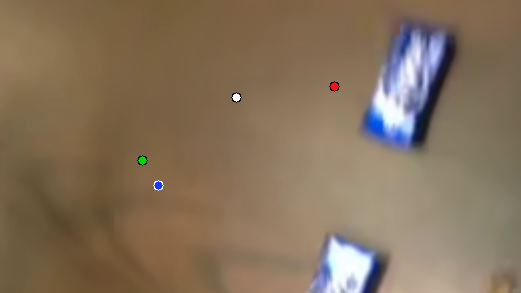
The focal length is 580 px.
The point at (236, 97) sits 45.5 centimeters from the camera.
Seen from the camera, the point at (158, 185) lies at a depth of 47.2 centimeters.
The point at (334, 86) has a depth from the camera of 42.1 centimeters.
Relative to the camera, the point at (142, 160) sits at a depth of 48.3 centimeters.
